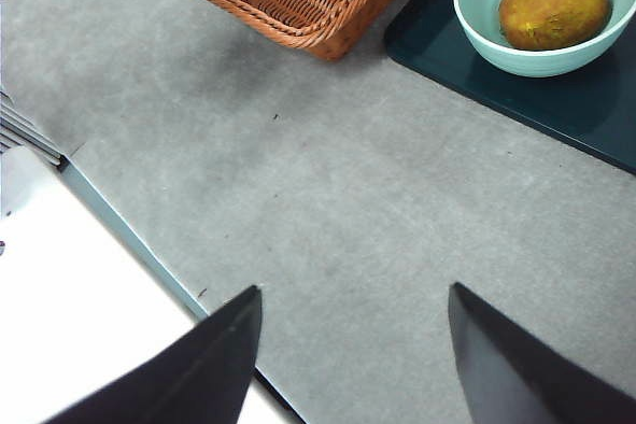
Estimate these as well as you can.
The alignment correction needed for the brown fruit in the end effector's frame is 0.136 m right and 0.064 m up.
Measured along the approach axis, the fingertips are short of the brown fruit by 0.245 m.
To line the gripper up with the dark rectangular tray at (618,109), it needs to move 0.179 m right.
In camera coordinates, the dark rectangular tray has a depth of 0.331 m.
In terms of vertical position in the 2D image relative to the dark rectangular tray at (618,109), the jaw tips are further down.
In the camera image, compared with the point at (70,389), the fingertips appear higher.
